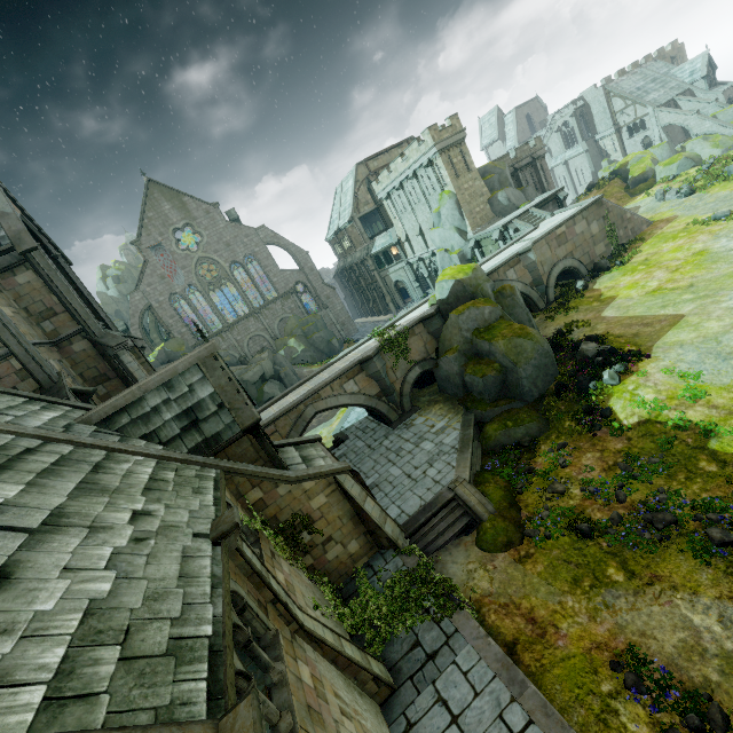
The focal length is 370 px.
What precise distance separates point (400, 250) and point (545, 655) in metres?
46.2

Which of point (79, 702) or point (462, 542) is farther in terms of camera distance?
point (462, 542)

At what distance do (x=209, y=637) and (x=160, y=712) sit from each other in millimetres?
1216

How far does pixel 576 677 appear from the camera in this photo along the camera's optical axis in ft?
29.1

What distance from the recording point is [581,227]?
28625mm

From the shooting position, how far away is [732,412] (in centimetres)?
1290

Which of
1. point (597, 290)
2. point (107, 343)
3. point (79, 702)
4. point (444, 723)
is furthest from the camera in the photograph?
point (597, 290)

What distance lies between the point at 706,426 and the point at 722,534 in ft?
14.2

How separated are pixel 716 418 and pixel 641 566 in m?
6.37

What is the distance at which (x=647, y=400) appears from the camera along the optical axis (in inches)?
590

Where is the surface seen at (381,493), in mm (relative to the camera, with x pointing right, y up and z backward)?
(766, -6270, -18156)

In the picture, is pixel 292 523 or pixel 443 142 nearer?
pixel 292 523

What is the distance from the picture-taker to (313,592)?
40.7 ft

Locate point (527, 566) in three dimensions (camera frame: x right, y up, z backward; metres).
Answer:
(5.44, -6.76, -12.39)

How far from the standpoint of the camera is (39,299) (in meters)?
16.6

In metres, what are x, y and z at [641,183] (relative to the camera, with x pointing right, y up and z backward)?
(31.05, 20.59, -41.31)

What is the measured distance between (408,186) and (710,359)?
115ft

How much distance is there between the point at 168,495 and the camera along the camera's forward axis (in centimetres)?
928

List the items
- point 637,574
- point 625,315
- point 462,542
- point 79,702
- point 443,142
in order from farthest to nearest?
point 443,142, point 625,315, point 462,542, point 637,574, point 79,702

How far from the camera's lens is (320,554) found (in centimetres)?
1384

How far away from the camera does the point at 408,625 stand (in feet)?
36.7

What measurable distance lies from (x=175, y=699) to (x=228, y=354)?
47995 millimetres

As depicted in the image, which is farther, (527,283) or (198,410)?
(527,283)
